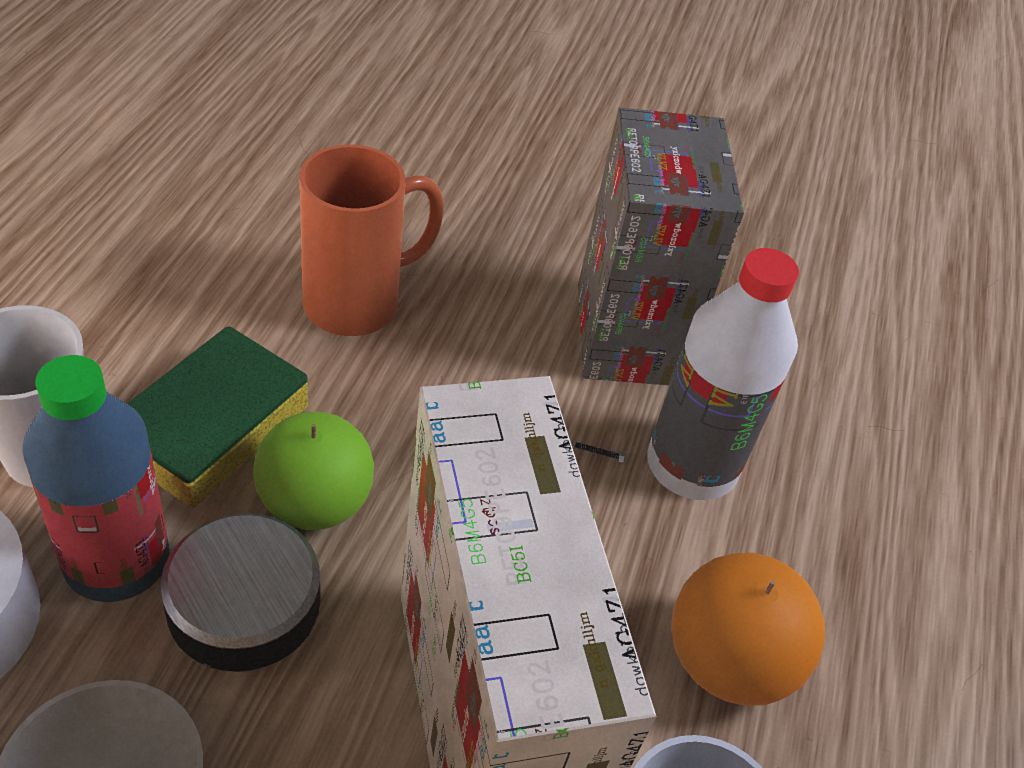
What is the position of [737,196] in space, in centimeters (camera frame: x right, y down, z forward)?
(13.7, -11.4, 68.1)

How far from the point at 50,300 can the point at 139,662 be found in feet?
0.949

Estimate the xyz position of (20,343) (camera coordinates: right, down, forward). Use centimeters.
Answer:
(-28.7, -2.4, 65.5)

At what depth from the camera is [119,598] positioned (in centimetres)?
63.0

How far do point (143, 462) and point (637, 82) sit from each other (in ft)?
2.099

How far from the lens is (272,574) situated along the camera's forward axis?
615 mm

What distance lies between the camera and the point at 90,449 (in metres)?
0.545

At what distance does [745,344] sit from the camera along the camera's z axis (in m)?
0.630

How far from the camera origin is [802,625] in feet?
1.946

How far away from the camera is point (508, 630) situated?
437mm

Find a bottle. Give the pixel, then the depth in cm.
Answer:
(95, 483), 55.1 cm

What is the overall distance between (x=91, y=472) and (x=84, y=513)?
29 millimetres

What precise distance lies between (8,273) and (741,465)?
1.703ft

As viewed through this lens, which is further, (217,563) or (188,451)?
(188,451)

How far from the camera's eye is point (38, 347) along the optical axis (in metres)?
0.660

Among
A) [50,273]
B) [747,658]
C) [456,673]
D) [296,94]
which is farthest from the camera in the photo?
[296,94]

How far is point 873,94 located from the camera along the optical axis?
1.073 meters

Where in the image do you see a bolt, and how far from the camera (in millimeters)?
(602, 451), 739 millimeters

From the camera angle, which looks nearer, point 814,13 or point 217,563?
point 217,563
